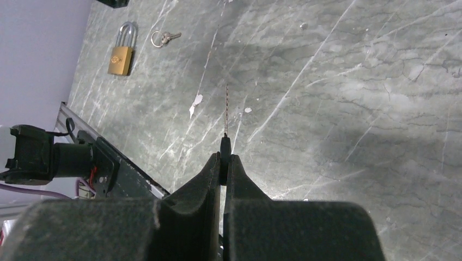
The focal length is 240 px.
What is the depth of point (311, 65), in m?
0.208
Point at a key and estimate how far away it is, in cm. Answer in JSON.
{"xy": [167, 36], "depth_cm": 35.5}
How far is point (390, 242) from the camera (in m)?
0.157
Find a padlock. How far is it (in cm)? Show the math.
Pixel: (122, 51)
Endpoints: (117, 74), (128, 21)
Span in pixels = √((128 - 117)² + (74 - 21)²) = 54 px
True span ≈ 10.2 cm
Distance from the camera = focal length · true span / span in pixels = 240 · 10.2 / 54 = 45.3 cm
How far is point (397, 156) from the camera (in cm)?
16.0
